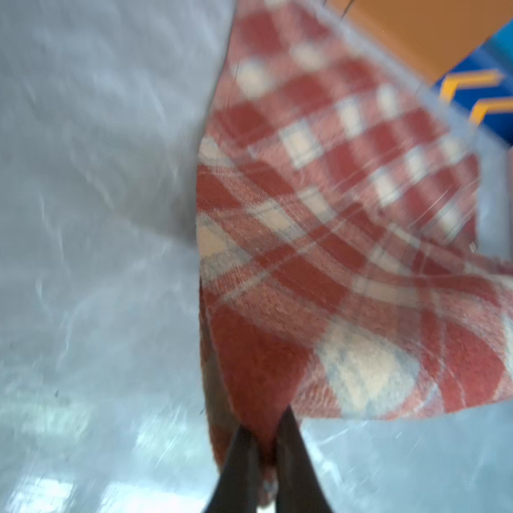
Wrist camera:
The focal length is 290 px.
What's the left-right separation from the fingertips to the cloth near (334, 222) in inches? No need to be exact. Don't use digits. Three inches to the right
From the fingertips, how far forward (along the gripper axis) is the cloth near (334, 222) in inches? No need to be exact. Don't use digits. Nine inches
